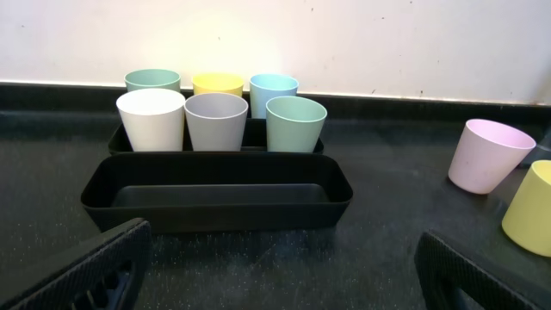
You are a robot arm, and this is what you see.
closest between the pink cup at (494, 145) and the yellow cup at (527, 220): The yellow cup.
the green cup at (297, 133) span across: 69 millimeters.
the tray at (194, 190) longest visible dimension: 261 millimeters.
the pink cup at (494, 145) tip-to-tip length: 105 millimeters.
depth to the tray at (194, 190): 331 millimeters.
